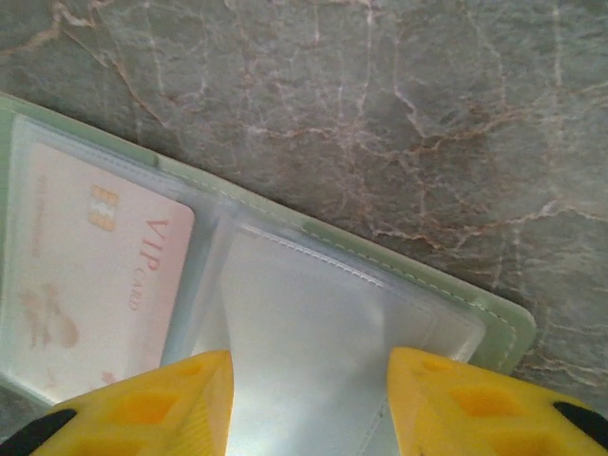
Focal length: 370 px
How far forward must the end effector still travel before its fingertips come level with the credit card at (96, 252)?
2.3 centimetres
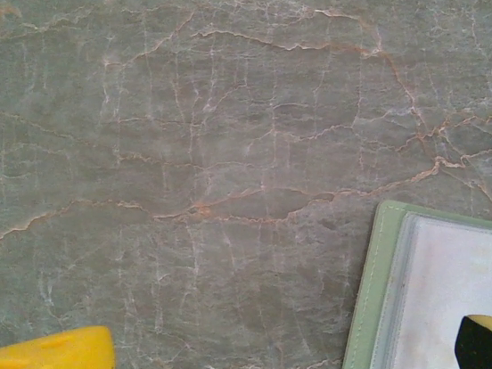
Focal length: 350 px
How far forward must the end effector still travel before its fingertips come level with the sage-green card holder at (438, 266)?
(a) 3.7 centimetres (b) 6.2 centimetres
(b) 6.2 centimetres
